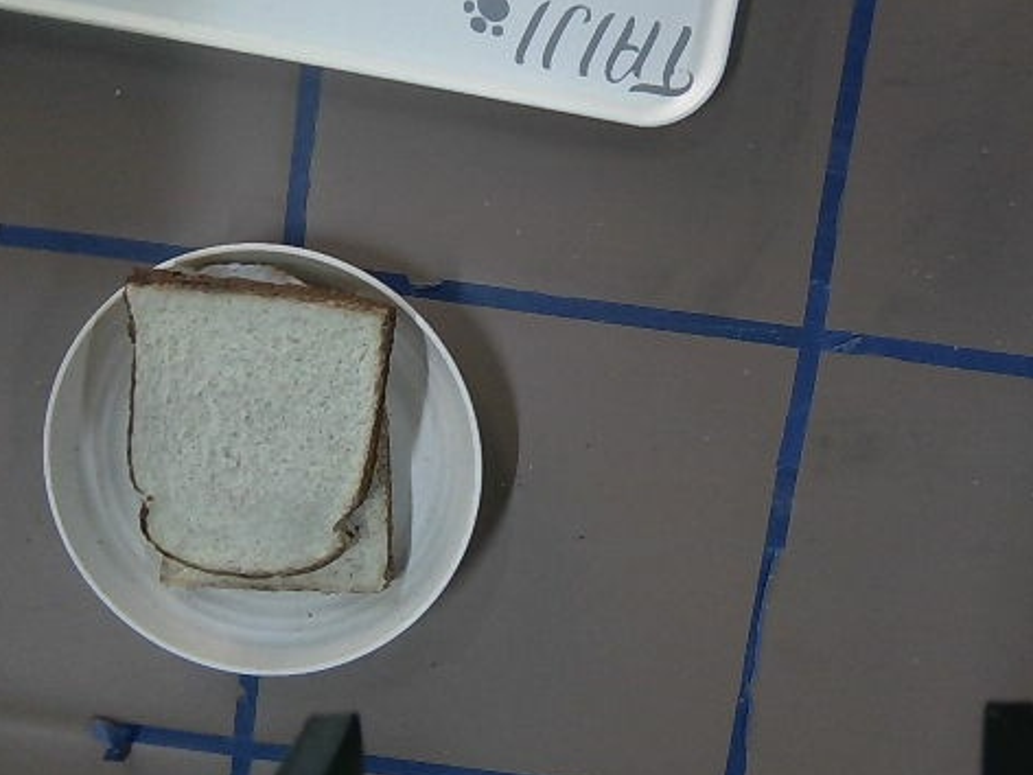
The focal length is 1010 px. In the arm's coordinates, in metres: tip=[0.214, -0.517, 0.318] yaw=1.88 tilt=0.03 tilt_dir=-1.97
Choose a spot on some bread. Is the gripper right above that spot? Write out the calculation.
Bread: at (259, 379)
Spot straight below the gripper: (634, 435)
Gap right in the picture ~ -0.162 m
Gap up in the picture ~ 0.034 m
Picture right, in the arm's axes = (cos(yaw), sin(yaw)) = (cos(1.88), sin(1.88)) = (-0.304, 0.953)
Picture up, in the arm's axes = (-sin(yaw), cos(yaw)) = (-0.953, -0.304)
Move = gap right * picture right + gap up * picture up = -0.162 * (-0.304, 0.953) + 0.034 * (-0.953, -0.304) = (0.017, -0.165) m
Goal = tip + move = (0.214, -0.517) + (0.017, -0.165) = (0.231, -0.682) m
Length of the move = sqrt(0.017**2 + (-0.165)**2) = 0.166 m
Lined up (within 0.02 m)? 0.166 >= 0.02, so no
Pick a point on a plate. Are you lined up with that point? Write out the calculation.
Plate: at (233, 631)
Spot straight below the gripper: (634, 435)
Gap right in the picture ~ -0.194 m
Gap up in the picture ~ -0.090 m
Picture right, in the arm's axes = (cos(yaw), sin(yaw)) = (cos(1.88), sin(1.88)) = (-0.304, 0.953)
Picture up, in the arm's axes = (-sin(yaw), cos(yaw)) = (-0.953, -0.304)
Move = gap right * picture right + gap up * picture up = -0.194 * (-0.304, 0.953) + (-0.090) * (-0.953, -0.304) = (0.145, -0.158) m
Goal = tip + move = (0.214, -0.517) + (0.145, -0.158) = (0.359, -0.675) m
Length of the move = sqrt(0.145**2 + (-0.158)**2) = 0.214 m
Lined up (within 0.02 m)? 0.214 >= 0.02, so no
